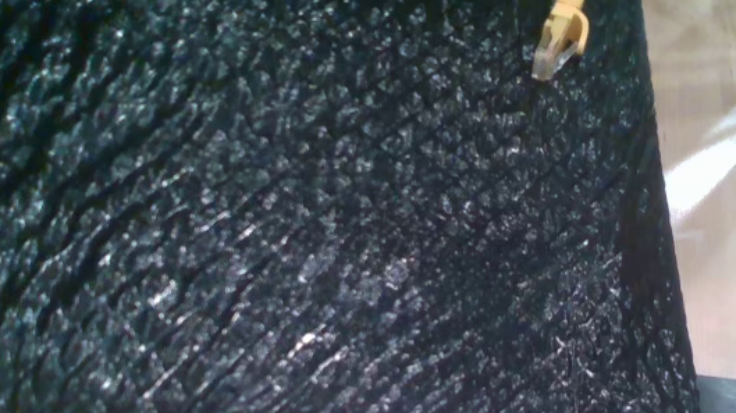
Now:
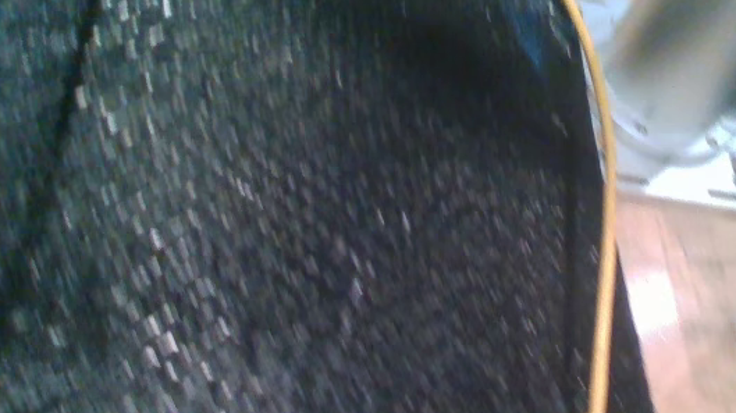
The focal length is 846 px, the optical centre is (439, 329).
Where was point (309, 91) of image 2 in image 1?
out of view
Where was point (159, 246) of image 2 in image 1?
out of view
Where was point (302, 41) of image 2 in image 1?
out of view
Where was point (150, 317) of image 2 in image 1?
out of view
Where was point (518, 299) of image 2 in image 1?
out of view
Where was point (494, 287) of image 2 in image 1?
out of view
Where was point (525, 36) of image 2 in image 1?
out of view
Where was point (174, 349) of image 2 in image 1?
out of view
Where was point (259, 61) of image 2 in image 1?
out of view
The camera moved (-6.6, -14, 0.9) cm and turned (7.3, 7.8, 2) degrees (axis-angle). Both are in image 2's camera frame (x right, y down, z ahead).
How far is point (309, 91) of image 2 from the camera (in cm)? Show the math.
Match in image 1: out of view, so can't triangulate
Estimated depth: about 37.3 cm
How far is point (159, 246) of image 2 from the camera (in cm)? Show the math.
Match in image 1: out of view, so can't triangulate
Estimated depth: about 30.7 cm
